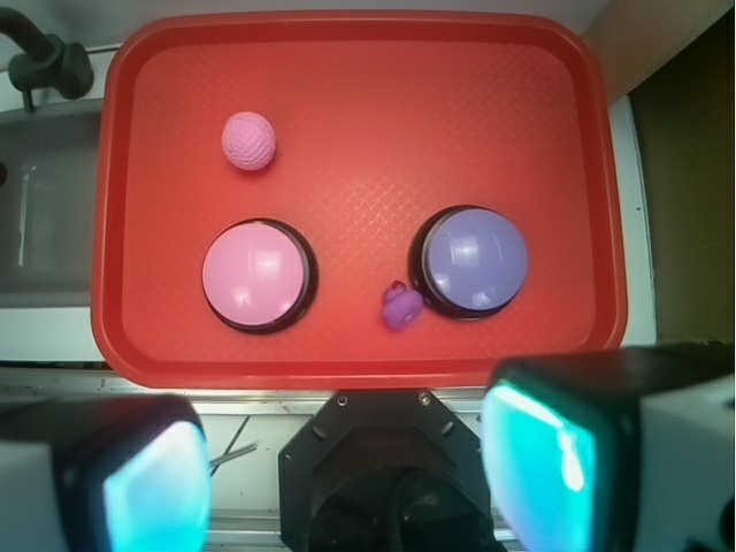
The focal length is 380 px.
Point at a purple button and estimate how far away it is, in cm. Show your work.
Position in the image: (474, 254)
Opposite edges: (441, 219), (507, 303)
Size in the image = √((507 − 441)² + (303 − 219)²) = 107 px
Real size ≈ 7.5 cm
Depth = focal length × real size ÷ size in the image = 380 × 7.5 ÷ 107 = 26.6 cm
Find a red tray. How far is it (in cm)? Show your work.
Position in the image: (346, 81)
Opposite edges: (97, 200), (618, 200)
Size in the image = 618 − 97 = 521 px
Real size ≈ 41.6 cm
Depth = focal length × real size ÷ size in the image = 380 × 41.6 ÷ 521 = 30.3 cm
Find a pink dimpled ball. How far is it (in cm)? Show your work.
Position in the image: (250, 140)
Opposite edges: (248, 112), (248, 170)
Size in the image = 170 − 112 = 58 px
Real size ≈ 4.2 cm
Depth = focal length × real size ÷ size in the image = 380 × 4.2 ÷ 58 = 27.5 cm
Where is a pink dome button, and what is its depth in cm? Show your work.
Position in the image: (254, 273)
Opposite edges: (259, 220), (259, 332)
Size in the image = 332 − 220 = 112 px
Real size ≈ 7.9 cm
Depth = focal length × real size ÷ size in the image = 380 × 7.9 ÷ 112 = 26.8 cm
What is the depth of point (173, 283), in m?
0.29
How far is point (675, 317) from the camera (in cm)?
29.7
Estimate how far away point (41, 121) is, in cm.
30.8
